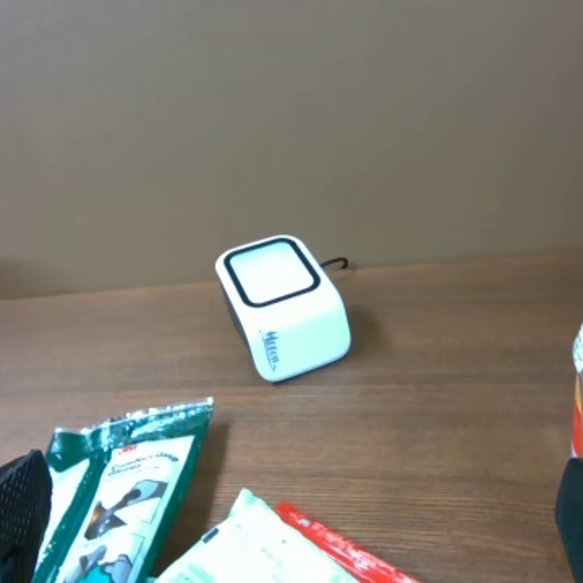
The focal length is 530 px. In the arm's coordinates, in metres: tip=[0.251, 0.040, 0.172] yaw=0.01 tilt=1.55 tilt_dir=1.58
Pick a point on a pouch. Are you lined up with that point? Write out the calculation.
Pouch: at (261, 549)
Spot straight below the gripper: below the image
Error right in the image: about -0.052 m
Error up in the image: about 0.118 m
Image right, in the arm's axes = (cos(yaw), sin(yaw)) = (cos(0.01), sin(0.01)) = (1.000, 0.010)
Image up, in the arm's axes = (-sin(yaw), cos(yaw)) = (-0.010, 1.000)
Move = error right * image right + error up * image up = -0.052 * (1.000, 0.010) + 0.118 * (-0.010, 1.000) = (-0.053, 0.117) m
Goal = tip + move = (0.251, 0.040) + (-0.053, 0.117) = (0.198, 0.157) m
Distance to move = sqrt((-0.053)^2 + 0.117^2) = 0.128 m
Lined up (within 0.02 m)? 0.128 >= 0.02, so no
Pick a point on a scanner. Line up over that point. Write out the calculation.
Scanner: at (284, 308)
Spot straight below the gripper: below the image
Error right in the image: about -0.042 m
Error up in the image: about 0.321 m
Image right, in the arm's axes = (cos(yaw), sin(yaw)) = (cos(0.01), sin(0.01)) = (1.000, 0.010)
Image up, in the arm's axes = (-sin(yaw), cos(yaw)) = (-0.010, 1.000)
Move = error right * image right + error up * image up = -0.042 * (1.000, 0.010) + 0.321 * (-0.010, 1.000) = (-0.045, 0.321) m
Goal = tip + move = (0.251, 0.040) + (-0.045, 0.321) = (0.206, 0.361) m
Distance to move = sqrt((-0.045)^2 + 0.321^2) = 0.324 m
Lined up before moving (within 0.02 m)? 0.324 >= 0.02, so no
